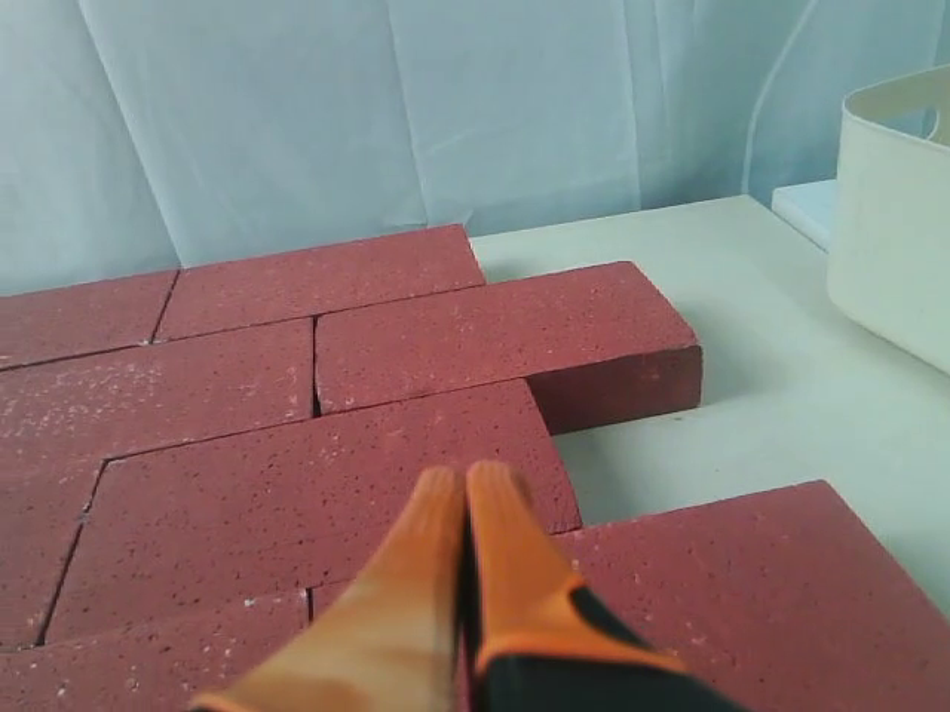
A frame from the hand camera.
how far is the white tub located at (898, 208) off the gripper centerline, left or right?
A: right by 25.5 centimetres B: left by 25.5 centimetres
A

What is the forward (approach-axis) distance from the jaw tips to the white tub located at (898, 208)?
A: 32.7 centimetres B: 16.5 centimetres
A

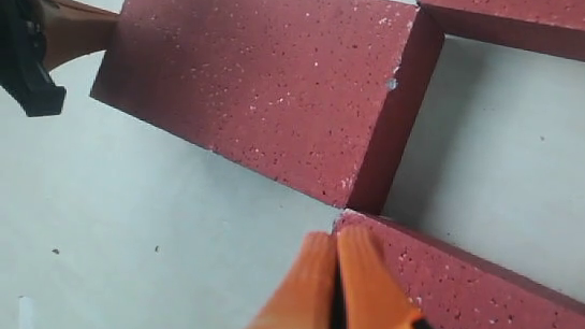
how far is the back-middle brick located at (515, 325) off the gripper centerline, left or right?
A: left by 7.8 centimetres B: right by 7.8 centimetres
B

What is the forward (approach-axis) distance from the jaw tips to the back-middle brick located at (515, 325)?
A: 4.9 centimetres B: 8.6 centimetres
B

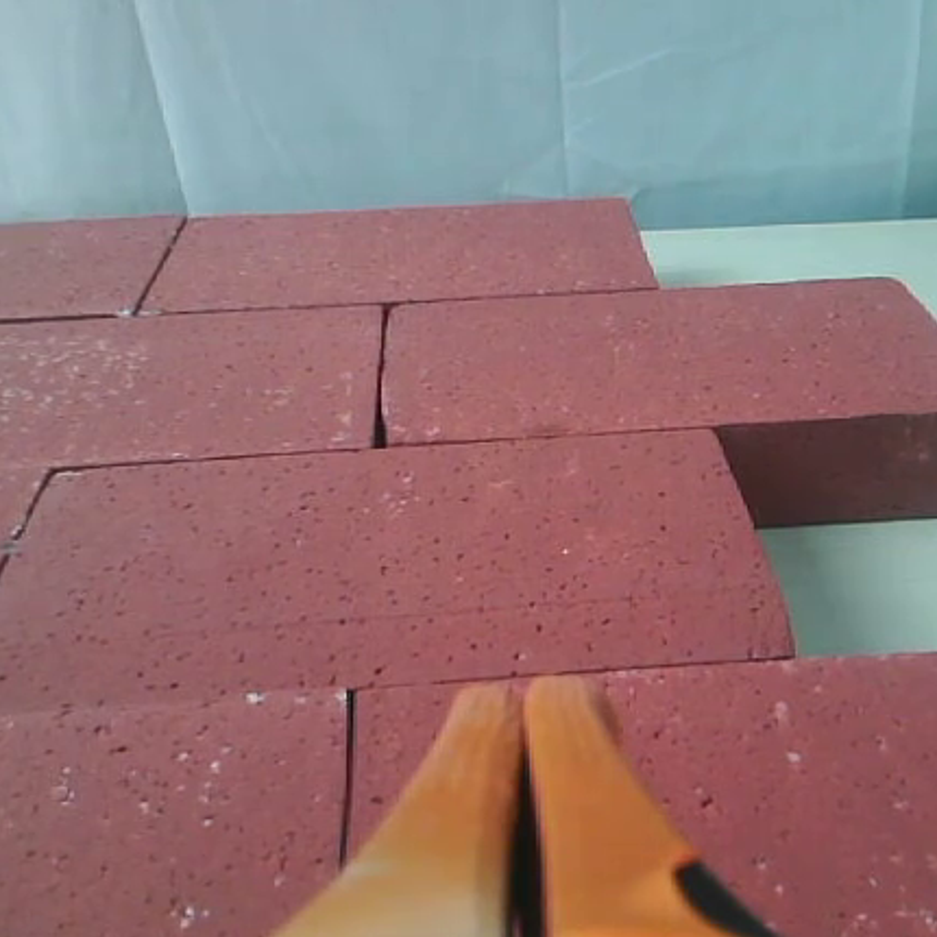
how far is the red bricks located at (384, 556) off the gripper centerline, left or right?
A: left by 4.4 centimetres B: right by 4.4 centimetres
A

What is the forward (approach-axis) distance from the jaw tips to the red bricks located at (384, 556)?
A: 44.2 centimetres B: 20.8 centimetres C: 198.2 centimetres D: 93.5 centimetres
B

